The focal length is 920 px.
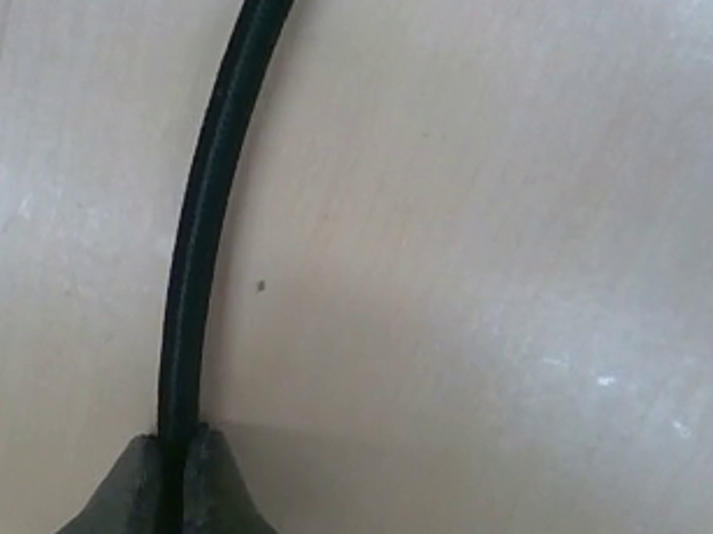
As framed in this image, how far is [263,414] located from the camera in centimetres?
14.6

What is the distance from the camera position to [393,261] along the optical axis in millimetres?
139

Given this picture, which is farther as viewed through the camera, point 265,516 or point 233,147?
point 265,516

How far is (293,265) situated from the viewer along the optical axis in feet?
0.457

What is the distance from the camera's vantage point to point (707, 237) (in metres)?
0.139

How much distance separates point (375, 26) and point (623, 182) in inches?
1.62

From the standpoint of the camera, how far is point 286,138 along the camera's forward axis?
0.134 meters

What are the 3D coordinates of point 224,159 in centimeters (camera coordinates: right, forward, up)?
(-1.9, 13.0, 1.5)

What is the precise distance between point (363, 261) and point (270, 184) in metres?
0.018

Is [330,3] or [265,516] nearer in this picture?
[330,3]

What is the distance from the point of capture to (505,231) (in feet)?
0.454

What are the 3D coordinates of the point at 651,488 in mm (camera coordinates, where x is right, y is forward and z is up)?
(46, 150, -35)

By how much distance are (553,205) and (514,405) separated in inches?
1.23

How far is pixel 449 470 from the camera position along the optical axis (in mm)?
149

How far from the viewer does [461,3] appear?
5.12 inches

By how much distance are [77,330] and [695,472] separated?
9.9cm

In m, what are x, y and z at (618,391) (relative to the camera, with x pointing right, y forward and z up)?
(0.039, 0.145, -0.019)

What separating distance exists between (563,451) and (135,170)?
79mm

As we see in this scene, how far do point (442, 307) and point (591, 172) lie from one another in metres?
0.028

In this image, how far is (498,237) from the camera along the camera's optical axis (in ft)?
0.455
